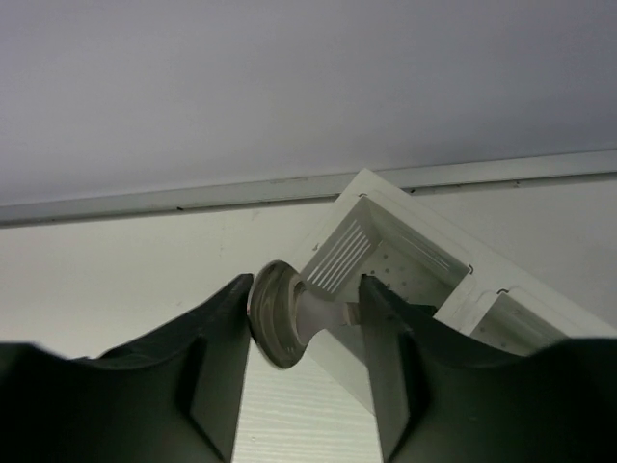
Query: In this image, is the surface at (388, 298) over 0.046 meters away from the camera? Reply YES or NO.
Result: YES
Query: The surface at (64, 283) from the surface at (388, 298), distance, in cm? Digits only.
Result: 44.9
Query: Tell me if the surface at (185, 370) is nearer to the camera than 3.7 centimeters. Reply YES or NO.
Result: NO
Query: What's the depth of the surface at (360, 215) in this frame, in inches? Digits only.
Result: 9.5
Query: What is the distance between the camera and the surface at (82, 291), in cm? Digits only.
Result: 42.7
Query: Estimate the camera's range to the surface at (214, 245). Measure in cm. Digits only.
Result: 39.7
